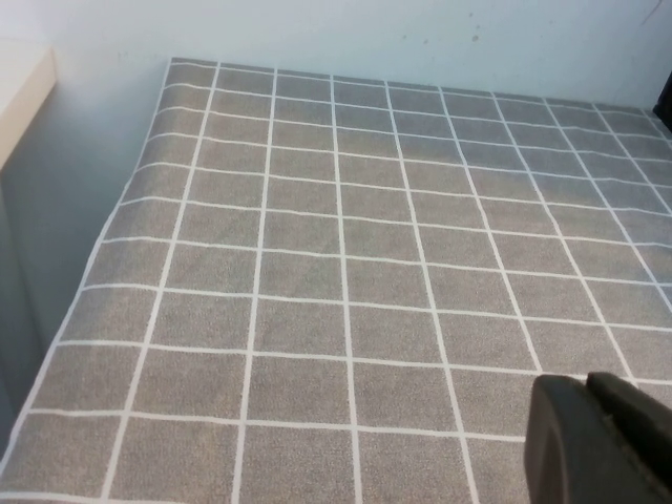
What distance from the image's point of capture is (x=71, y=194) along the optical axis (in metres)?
0.658

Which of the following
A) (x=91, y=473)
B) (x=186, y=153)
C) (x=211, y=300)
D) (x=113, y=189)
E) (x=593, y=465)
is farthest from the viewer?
(x=113, y=189)

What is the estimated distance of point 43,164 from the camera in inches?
24.98

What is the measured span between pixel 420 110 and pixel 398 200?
0.146m

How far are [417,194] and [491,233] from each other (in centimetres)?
6.0

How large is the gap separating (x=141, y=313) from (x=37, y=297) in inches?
18.88

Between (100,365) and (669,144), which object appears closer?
(100,365)

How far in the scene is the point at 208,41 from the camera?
565 millimetres

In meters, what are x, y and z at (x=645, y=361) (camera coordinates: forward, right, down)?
(0.353, 0.173, 0.056)

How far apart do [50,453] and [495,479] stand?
0.623 feet

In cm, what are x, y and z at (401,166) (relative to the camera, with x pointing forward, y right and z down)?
(48.1, 5.3, -7.2)

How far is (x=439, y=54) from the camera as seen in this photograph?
0.583 metres

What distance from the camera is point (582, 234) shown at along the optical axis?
0.441 m

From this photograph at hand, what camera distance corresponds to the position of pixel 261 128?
19.51 inches

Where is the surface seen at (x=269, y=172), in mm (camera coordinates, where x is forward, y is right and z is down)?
(450, -44, -62)

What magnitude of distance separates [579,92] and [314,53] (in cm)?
25.8

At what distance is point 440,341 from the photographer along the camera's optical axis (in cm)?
34.4

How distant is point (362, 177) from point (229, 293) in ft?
0.514

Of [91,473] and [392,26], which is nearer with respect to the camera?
[91,473]

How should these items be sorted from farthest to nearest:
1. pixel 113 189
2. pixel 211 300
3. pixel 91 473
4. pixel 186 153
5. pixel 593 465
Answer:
pixel 113 189 > pixel 186 153 > pixel 211 300 > pixel 91 473 > pixel 593 465

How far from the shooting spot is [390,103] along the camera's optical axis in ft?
1.835

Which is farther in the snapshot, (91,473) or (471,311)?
(471,311)

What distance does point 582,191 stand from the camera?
0.486 meters
